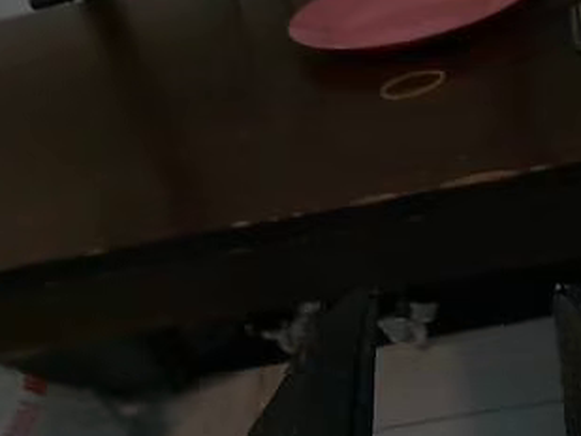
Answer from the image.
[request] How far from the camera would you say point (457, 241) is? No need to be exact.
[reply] About 36 cm.
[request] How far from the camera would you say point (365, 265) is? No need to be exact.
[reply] About 37 cm.
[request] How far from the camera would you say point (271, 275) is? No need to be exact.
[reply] About 38 cm.
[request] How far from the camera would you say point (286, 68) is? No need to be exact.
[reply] About 56 cm.
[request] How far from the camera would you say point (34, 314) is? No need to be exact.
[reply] About 42 cm.
